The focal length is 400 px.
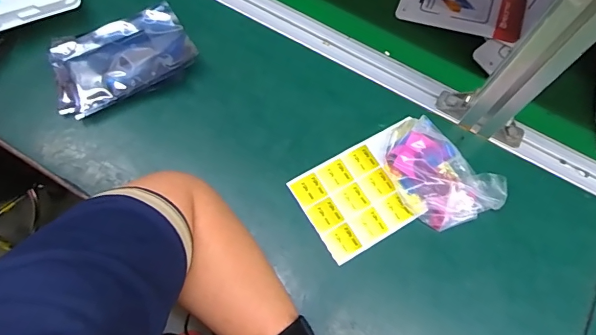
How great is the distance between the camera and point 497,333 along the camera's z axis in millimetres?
398

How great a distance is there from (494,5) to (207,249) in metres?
0.478

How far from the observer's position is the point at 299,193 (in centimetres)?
43.5

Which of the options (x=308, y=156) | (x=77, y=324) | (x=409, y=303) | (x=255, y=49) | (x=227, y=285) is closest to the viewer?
(x=77, y=324)

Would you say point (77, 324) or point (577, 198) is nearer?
point (77, 324)

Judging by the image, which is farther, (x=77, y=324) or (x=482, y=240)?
(x=482, y=240)

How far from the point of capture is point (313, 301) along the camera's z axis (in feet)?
1.297

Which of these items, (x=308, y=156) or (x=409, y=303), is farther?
(x=308, y=156)

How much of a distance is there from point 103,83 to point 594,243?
56.6 cm

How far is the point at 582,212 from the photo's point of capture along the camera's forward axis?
17.85 inches

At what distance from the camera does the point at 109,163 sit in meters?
0.434

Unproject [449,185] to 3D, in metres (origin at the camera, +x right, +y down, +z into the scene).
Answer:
(0.164, 0.019, 0.438)

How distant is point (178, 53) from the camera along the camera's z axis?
469 millimetres

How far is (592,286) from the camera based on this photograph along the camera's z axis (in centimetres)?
42.0

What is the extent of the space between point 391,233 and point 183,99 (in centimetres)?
27.6

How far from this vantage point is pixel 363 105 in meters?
0.488

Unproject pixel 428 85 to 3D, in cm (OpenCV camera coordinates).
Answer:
(16.3, -10.3, 50.5)

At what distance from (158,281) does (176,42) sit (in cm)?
31.2

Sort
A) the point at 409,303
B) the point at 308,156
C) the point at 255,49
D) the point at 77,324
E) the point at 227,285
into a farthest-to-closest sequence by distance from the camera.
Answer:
the point at 255,49, the point at 308,156, the point at 409,303, the point at 227,285, the point at 77,324

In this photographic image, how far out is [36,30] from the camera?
0.474 meters

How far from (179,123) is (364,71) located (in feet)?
0.779

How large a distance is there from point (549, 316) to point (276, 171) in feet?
1.037

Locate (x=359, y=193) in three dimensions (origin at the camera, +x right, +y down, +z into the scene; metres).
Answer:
(0.067, 0.028, 0.440)
